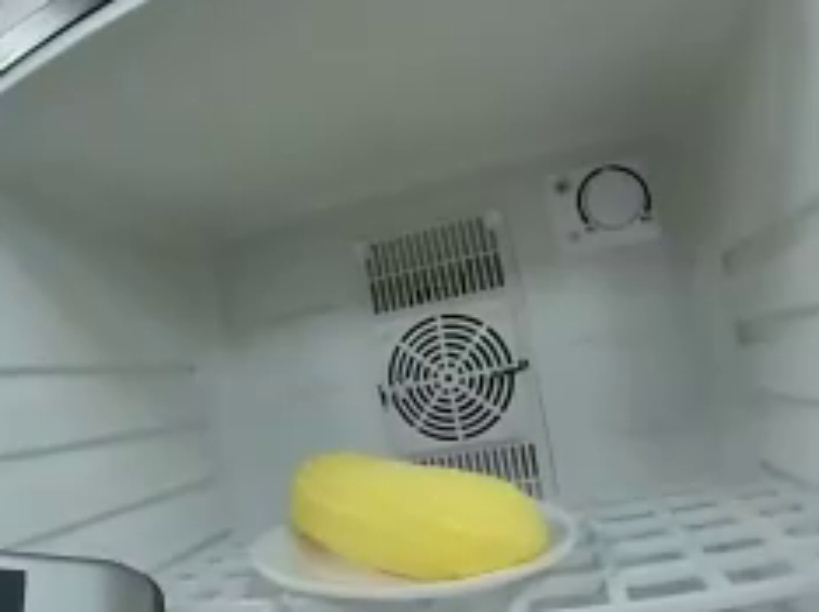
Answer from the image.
1. gripper aperture needed for the round fan grille (centimetres)? Number only.
8.4
2. What is the distance between the camera and the round fan grille (centimetres)? Number only.
33.7
